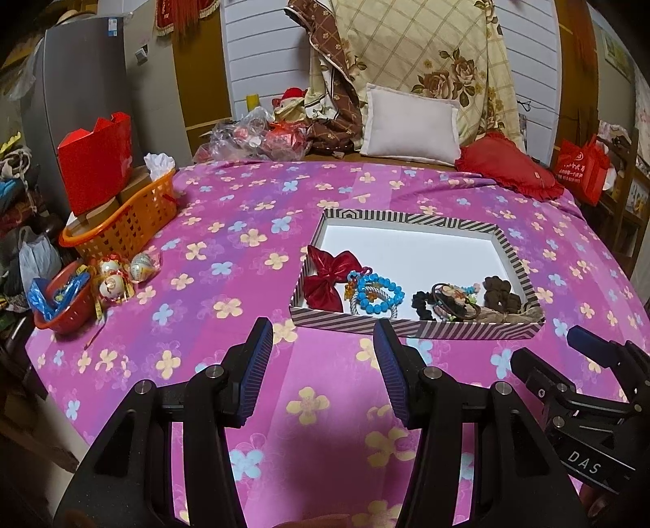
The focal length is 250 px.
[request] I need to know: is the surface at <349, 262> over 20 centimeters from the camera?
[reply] Yes
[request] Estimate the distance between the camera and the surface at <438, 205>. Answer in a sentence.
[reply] The distance from the camera to the surface at <438, 205> is 51.1 centimeters.
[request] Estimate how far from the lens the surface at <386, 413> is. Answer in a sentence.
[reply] The estimated depth of the surface at <386, 413> from the camera is 20.9 centimeters.
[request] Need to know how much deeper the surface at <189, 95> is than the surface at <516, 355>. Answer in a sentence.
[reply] Seen from the camera, the surface at <189, 95> lies further off than the surface at <516, 355> by about 89.8 centimeters.
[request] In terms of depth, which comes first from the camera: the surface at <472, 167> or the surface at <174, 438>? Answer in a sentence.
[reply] Of the surface at <472, 167> and the surface at <174, 438>, the camera is closer to the surface at <174, 438>.
